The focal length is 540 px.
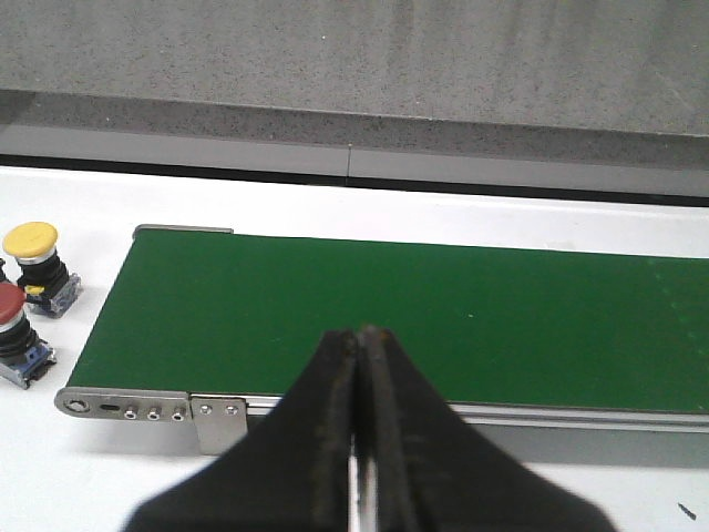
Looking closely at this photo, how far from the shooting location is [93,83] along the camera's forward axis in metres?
0.560

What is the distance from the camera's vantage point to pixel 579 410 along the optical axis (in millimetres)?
349

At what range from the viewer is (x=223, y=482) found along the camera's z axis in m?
0.062

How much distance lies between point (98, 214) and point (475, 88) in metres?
0.427

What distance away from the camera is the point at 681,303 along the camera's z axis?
0.422 metres

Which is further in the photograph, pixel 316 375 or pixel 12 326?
pixel 12 326

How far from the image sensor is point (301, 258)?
0.432m

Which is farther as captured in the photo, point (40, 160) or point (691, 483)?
point (40, 160)

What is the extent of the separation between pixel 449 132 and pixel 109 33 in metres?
0.420

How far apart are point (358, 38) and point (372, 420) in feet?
2.214

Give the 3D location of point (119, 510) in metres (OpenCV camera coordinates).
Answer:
(-0.150, 0.170, 0.347)

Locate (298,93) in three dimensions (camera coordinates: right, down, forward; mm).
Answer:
(-61, -157, 577)

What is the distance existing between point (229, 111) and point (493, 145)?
0.911 feet

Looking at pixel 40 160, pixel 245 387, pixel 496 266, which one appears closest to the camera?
pixel 245 387

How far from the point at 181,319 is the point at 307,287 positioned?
0.092 metres

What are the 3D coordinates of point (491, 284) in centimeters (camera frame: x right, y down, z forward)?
(10.6, 3.3, 42.3)

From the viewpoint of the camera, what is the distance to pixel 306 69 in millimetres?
621

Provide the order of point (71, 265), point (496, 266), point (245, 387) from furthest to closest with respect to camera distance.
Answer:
point (71, 265), point (496, 266), point (245, 387)

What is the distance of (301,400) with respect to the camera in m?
0.084

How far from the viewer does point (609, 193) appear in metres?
0.633

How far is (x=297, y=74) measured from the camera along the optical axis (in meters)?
0.610

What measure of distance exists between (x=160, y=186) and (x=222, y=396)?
33.0 centimetres
